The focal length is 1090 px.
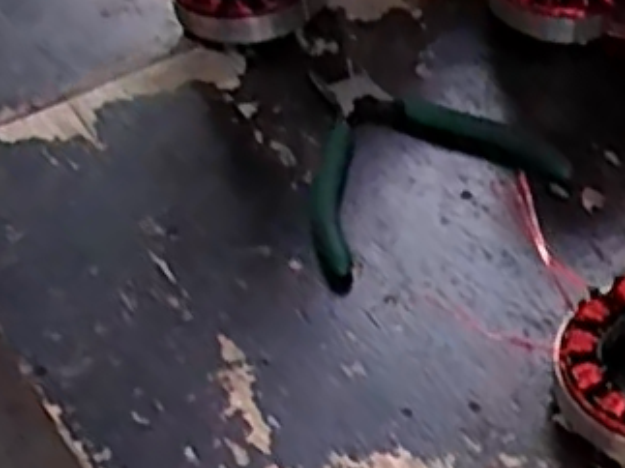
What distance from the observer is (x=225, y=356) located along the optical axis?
1.571 feet

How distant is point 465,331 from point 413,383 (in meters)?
0.037

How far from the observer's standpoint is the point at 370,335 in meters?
0.481

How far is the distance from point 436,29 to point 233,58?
117 millimetres

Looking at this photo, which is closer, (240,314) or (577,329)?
(577,329)

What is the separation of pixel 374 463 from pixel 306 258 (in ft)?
0.389

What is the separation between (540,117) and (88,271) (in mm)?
246

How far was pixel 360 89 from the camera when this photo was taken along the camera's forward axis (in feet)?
1.926

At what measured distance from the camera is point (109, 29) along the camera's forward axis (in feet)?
2.288

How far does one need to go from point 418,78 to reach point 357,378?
210 mm

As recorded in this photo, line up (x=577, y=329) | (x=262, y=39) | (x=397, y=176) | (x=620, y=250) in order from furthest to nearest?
(x=262, y=39), (x=397, y=176), (x=620, y=250), (x=577, y=329)

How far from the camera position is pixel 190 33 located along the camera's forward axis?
2.089ft

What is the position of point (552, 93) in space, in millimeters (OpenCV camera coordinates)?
(131, -77, 593)

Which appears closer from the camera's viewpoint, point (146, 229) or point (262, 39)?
point (146, 229)

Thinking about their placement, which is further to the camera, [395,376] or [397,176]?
[397,176]

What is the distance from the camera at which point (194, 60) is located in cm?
63.6

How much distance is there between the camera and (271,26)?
0.631m

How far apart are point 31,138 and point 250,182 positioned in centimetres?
12.7

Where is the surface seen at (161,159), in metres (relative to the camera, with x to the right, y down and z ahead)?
(-0.074, -0.037, 0.574)

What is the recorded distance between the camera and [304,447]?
1.446 feet

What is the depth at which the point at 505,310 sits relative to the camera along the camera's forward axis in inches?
19.20

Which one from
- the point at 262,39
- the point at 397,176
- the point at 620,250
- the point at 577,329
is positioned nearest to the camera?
the point at 577,329

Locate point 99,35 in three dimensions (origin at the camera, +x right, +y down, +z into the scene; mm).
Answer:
(-124, -116, 687)
